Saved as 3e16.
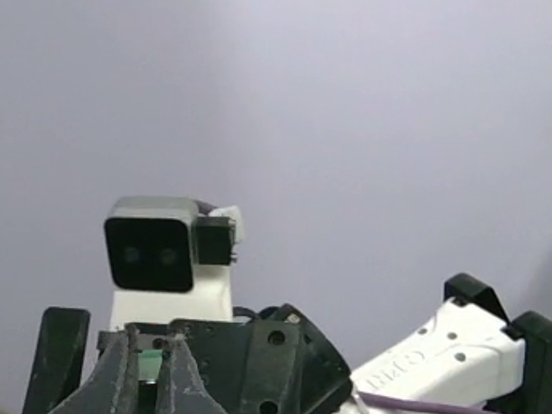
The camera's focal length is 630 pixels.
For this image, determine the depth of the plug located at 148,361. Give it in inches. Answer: 4.8 in
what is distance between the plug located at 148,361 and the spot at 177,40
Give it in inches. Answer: 24.8 in
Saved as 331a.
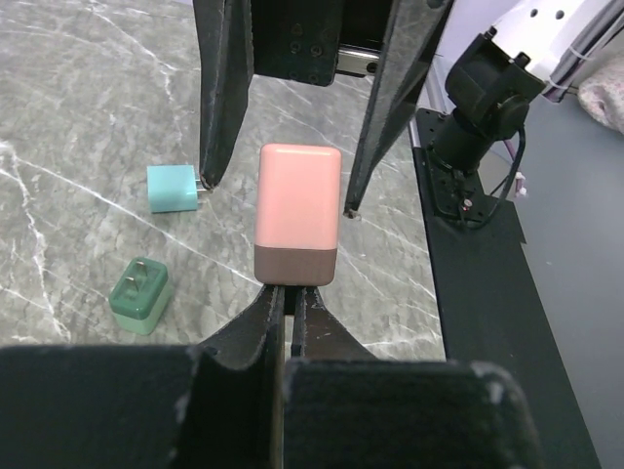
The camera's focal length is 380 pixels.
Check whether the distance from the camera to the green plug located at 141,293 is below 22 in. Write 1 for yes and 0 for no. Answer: 1
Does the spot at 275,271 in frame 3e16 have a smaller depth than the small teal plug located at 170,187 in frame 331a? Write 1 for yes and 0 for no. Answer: 0
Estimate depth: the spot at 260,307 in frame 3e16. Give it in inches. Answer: 29.3 in
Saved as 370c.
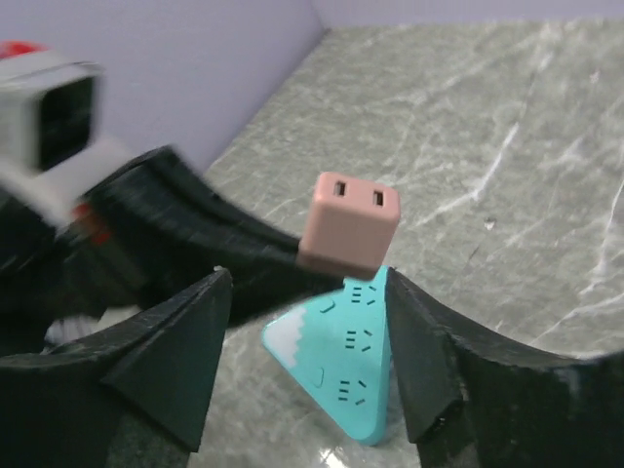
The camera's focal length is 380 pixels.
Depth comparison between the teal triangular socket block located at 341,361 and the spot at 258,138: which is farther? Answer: The spot at 258,138
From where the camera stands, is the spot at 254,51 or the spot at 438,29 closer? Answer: The spot at 438,29
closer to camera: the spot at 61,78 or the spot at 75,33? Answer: The spot at 61,78
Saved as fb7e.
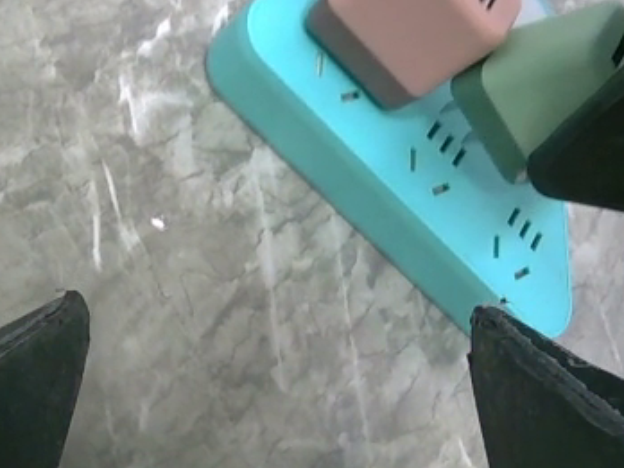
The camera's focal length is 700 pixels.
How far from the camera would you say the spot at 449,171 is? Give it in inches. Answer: 9.0 in
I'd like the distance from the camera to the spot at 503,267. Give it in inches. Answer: 9.1 in
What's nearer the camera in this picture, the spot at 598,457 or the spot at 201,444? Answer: The spot at 598,457
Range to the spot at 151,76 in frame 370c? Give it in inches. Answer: 25.2 in
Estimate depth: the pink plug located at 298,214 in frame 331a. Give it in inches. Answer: 4.6 in
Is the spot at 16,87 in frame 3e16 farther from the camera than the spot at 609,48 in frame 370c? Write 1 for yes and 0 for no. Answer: 1
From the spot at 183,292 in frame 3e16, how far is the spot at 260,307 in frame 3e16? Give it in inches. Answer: 18.0 in
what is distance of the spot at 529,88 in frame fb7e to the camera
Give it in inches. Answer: 7.3 in
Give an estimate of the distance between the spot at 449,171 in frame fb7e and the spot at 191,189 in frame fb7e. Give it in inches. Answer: 3.3 in
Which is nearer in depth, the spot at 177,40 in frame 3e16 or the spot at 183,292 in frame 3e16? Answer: The spot at 183,292 in frame 3e16
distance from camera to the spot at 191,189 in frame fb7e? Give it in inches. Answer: 8.1 in
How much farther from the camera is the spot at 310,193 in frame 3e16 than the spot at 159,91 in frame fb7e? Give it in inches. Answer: 20.5 in
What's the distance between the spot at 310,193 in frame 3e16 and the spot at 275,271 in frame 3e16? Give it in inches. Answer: 3.9 in
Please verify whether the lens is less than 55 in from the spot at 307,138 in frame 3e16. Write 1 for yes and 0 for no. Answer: 1
